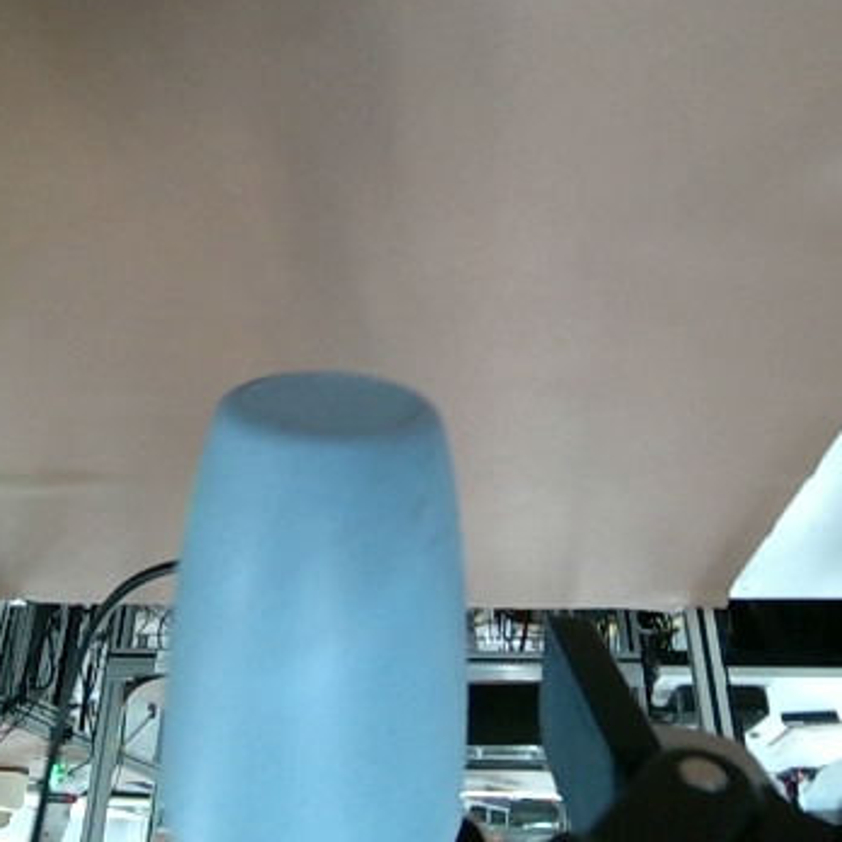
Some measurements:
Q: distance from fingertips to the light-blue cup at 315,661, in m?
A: 0.013
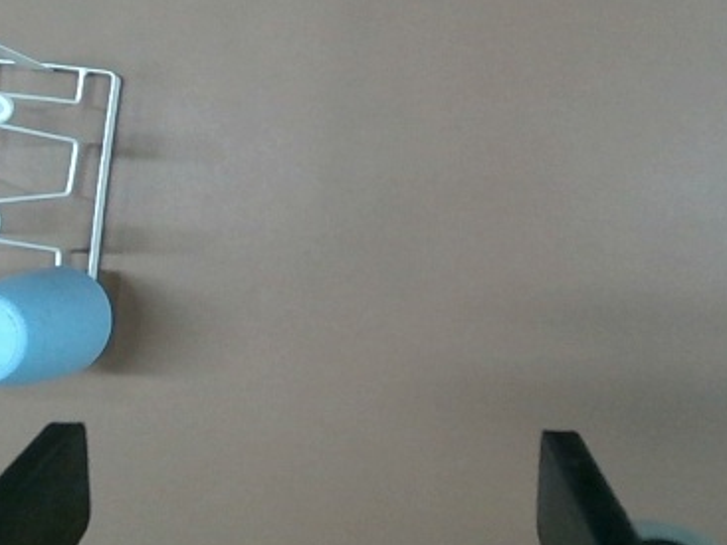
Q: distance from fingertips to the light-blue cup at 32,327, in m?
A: 0.339
